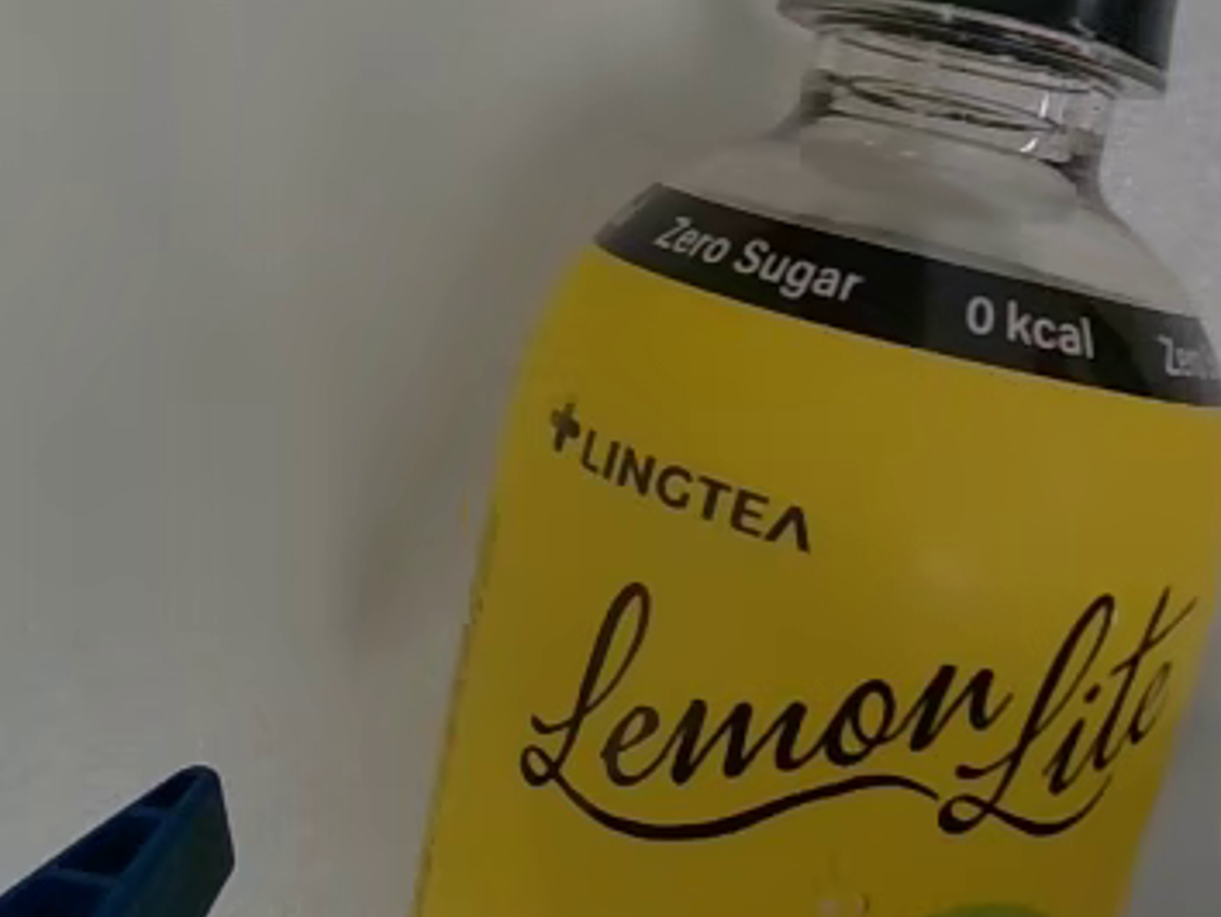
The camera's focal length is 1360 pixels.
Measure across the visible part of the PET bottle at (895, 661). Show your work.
Actual size ≈ 5.7 cm
Endpoints: (475, 581), (1179, 716)
Size in the image = √((1179 - 475)² + (716 - 581)²) = 717 px
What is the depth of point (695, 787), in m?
0.095
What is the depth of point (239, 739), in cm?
15.3
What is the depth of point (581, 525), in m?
0.099
